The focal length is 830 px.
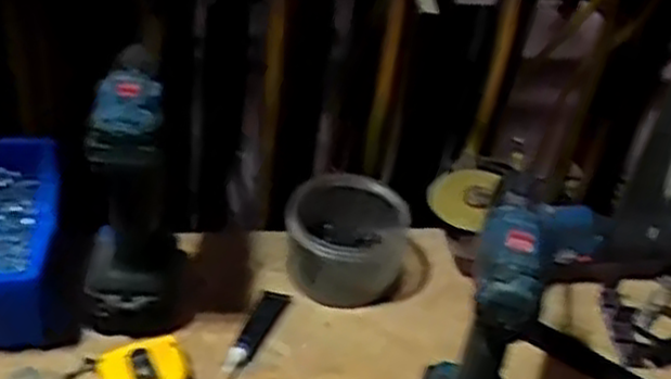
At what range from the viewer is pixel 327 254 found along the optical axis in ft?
2.51

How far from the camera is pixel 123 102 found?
2.070 feet

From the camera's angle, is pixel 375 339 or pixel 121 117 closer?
pixel 121 117

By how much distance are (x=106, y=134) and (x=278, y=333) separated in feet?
0.82

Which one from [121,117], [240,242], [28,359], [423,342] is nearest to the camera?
[121,117]

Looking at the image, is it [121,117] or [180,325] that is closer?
[121,117]

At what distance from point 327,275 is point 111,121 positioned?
0.898 feet

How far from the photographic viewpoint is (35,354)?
70.1 centimetres

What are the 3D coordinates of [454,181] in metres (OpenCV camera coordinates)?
(0.116, -0.007, 0.809)

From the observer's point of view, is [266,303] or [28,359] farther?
[266,303]

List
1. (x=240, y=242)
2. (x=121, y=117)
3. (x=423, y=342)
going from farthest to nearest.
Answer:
1. (x=240, y=242)
2. (x=423, y=342)
3. (x=121, y=117)

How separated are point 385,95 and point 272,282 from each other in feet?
1.43

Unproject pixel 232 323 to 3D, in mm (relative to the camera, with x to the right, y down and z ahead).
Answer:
(-94, 122, 762)

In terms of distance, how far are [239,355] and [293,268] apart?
0.385 ft

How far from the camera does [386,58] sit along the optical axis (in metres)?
1.09

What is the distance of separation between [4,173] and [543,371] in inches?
21.57

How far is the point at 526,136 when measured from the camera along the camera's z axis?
2.50 meters

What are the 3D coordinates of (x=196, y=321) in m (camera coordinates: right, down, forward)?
(-0.126, 0.120, 0.756)

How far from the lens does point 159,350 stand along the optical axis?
0.69 metres

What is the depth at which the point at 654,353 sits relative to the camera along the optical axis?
2.547ft

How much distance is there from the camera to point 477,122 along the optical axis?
1.24 m

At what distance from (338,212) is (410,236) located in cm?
8.1

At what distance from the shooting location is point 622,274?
85.5 cm
